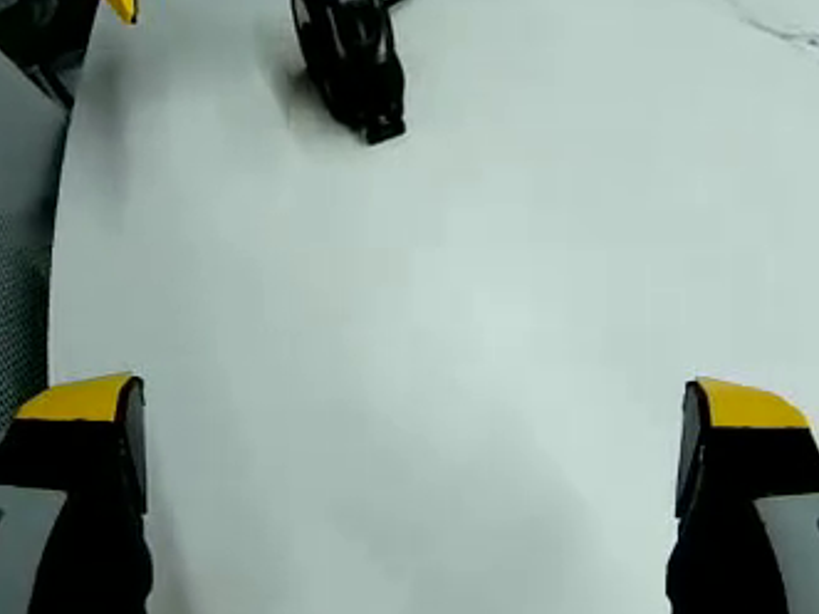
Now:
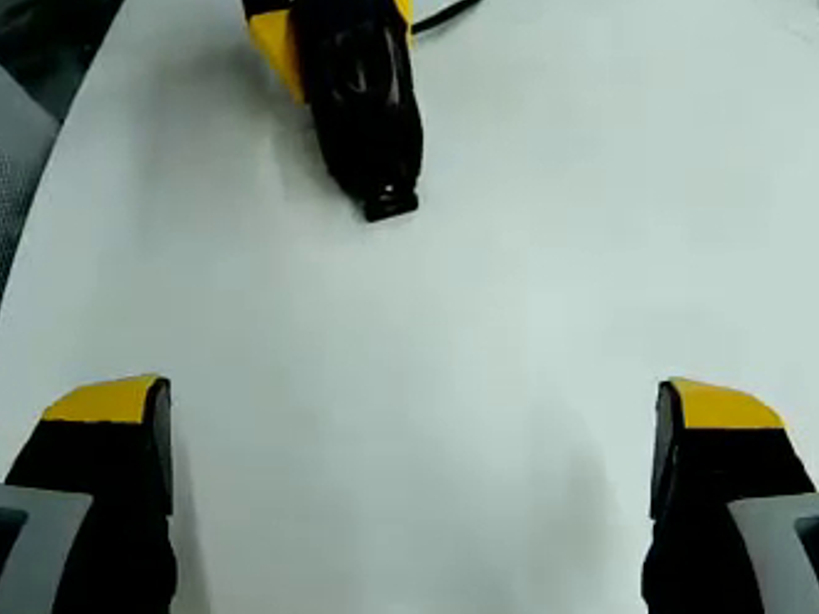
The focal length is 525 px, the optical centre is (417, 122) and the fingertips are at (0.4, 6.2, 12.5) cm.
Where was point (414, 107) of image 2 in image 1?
[396, 61]
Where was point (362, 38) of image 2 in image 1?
[359, 3]
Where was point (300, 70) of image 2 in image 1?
[300, 35]
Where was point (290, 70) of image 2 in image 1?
[294, 40]
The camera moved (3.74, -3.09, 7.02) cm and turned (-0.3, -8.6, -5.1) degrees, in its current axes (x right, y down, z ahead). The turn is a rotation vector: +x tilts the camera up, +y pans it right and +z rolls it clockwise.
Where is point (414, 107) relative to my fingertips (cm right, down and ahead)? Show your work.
Match in image 1: (396, 61)
Lens distortion: small
Corrected for the turn = (396, 61) rotated by (0.3, 8.6, 5.1) degrees = (481, 60)
Parallax in x = 481 − 414 = 67 px
Pixels from centre = 481 − 417 = 64 px
Depth = (focal length × move right − pixels from centre × move ahead) ÷ parallax = (525 × 3.74 − 64 × 7.02) ÷ 67 = (1963.5 − 449.28) ÷ 67 = 1514.22 ÷ 67 = 22.6 cm
Right of the camera = (x − centre x) × depth ÷ focal length = (414 − 417) × 22.6 ÷ 525 = -0.1 cm
Down from the camera = (y − centre y) × depth ÷ focal length = (107 − 122) × 22.6 ÷ 525 = -0.6 cm
Offset = (right, down, depth) − fingertips = (-0.1, -0.6, 22.6) − (0.4, 6.2, 12.5) = (-0.5, -6.8, 10.1) cm
Is that point where the fingertips would close? no
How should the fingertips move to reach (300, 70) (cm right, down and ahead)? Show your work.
Match in image 1: (300, 35)
Lens distortion: small
Corrected for the turn = (300, 35) rotated by (0.3, 8.6, 5.1) degrees = (389, 28)
Parallax in x = 389 − 300 = 89 px
Pixels from centre = 389 − 417 = -28 px
Depth = (focal length × move right − pixels from centre × move ahead) ÷ parallax = (525 × 3.74 − (-28) × 7.02) ÷ 89 = (1963.5 − (-196.56)) ÷ 89 = 2160.06 ÷ 89 = 24.3 cm
Right of the camera = (x − centre x) × depth ÷ focal length = (300 − 417) × 24.3 ÷ 525 = -5.4 cm
Down from the camera = (y − centre y) × depth ÷ focal length = (70 − 122) × 24.3 ÷ 525 = -2.4 cm
Offset = (right, down, depth) − fingertips = (-5.4, -2.4, 24.3) − (0.4, 6.2, 12.5) = (-5.8, -8.6, 11.8) cm
Is that point where the fingertips would close? no
